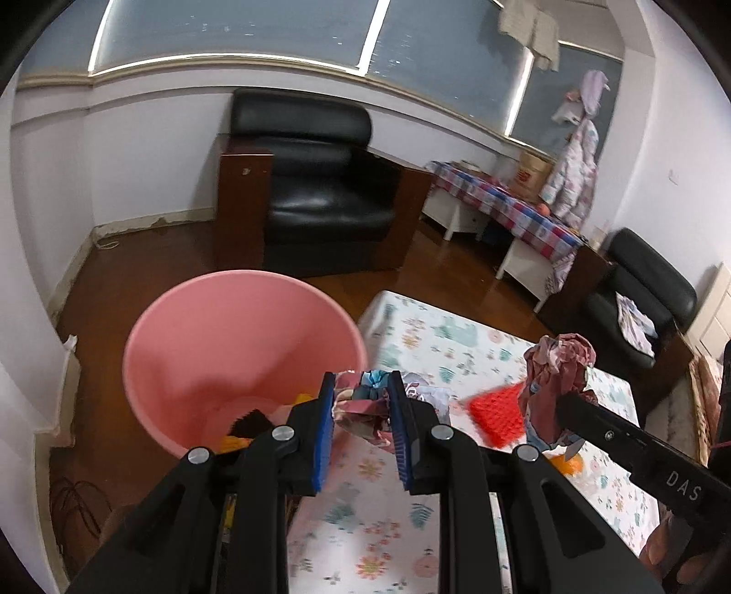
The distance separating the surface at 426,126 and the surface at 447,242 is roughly 91 centimetres.
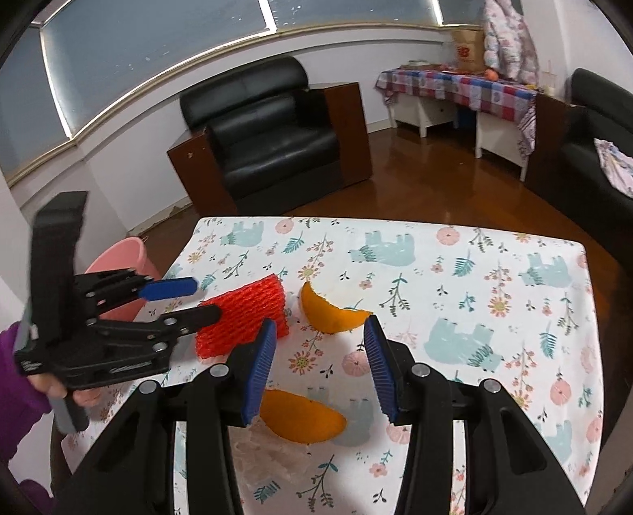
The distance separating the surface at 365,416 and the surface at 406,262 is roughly 14 centimetres.
